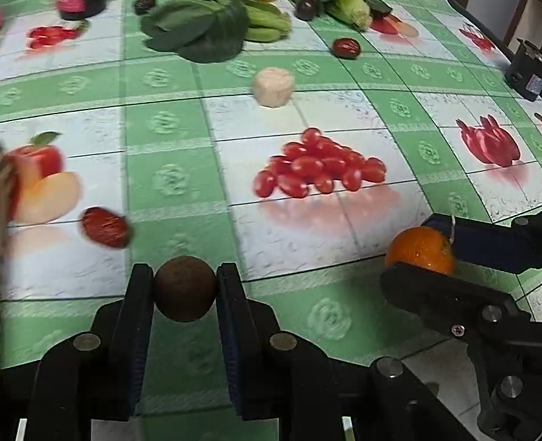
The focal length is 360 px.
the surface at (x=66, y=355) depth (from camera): 6.6 cm
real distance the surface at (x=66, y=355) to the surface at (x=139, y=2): 34.8 cm
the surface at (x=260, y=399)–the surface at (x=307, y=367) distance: 1.3 cm
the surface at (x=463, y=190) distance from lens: 24.4 cm
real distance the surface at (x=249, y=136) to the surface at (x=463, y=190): 16.9 cm
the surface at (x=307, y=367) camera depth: 7.8 cm
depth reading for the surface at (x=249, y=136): 23.0 cm
